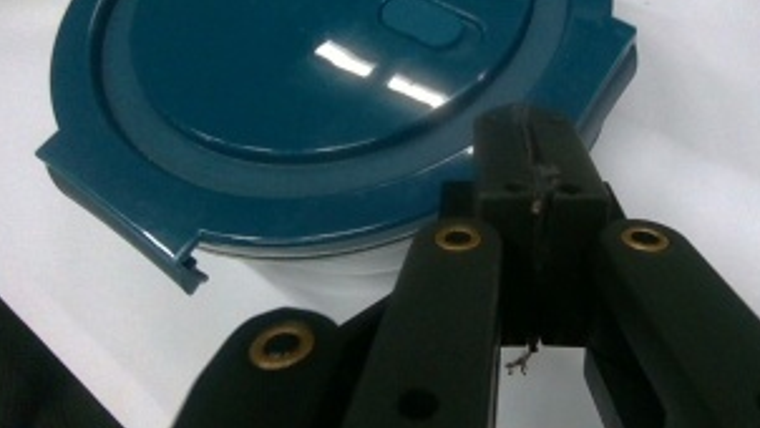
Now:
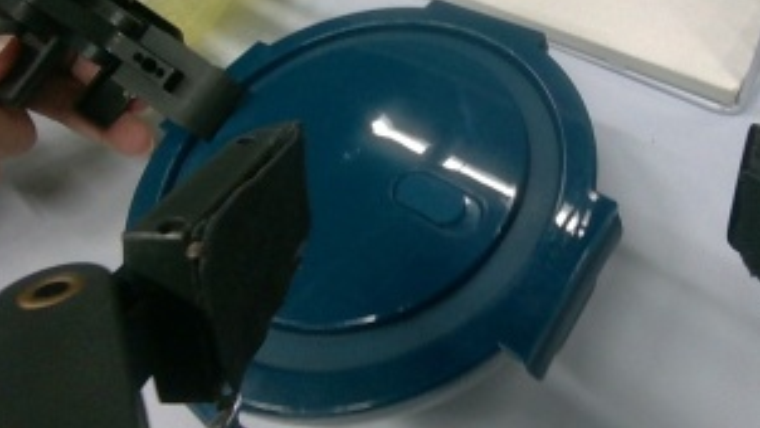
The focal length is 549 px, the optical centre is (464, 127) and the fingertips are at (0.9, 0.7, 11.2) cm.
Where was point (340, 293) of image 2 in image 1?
[321, 119]
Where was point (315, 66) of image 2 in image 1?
out of view
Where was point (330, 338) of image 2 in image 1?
[304, 166]
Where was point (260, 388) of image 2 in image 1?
[227, 219]
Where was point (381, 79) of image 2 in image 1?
out of view
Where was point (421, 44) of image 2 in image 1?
out of view
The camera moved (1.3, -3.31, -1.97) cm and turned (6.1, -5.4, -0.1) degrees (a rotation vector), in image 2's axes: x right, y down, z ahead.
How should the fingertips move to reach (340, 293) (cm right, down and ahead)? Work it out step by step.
In image 1: (321, 119)
Lens distortion: small
Corrected for the turn = (321, 119) rotated by (-6.1, 5.4, 0.1) degrees = (375, 177)
Shift in y = 177 − 293 = -116 px
Pixels from centre = 177 − 127 = 50 px
Depth = (focal length × move down − pixels from centre × move ahead) / shift = (549 × (-3.31) − 50 × (-1.97)) / (-116) = (-1817.19 − (-98.5)) / (-116) = -1718.69 / (-116) = 14.8 cm
Right of the camera = (x − centre x) × depth / focal length = (340 − 464) × 14.8 / 549 = -3.3 cm
Down from the camera = (y − centre y) × depth / focal length = (293 − 127) × 14.8 / 549 = 4.5 cm
Offset = (right, down, depth) − fingertips = (-3.3, 4.5, 14.8) − (0.9, 0.7, 11.2) = (-4.2, 3.8, 3.6) cm
If I closed now, would that point be between the fingertips? no
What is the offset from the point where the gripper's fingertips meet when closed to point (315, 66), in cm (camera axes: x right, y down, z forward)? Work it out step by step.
In image 1: out of view, so can't triangulate
Depth ≈ 20.0 cm
Right of the camera = (x − centre x) × depth / focal length = (315 − 464) × 20.0 / 549 = -5.4 cm
Down from the camera = (y − centre y) × depth / focal length = (66 − 127) × 20.0 / 549 = -2.2 cm
Offset = (right, down, depth) − fingertips = (-5.4, -2.2, 20.0) − (0.9, 0.7, 11.2) = (-6.3, -2.9, 8.8) cm
If I closed now, would that point be between the fingertips? no
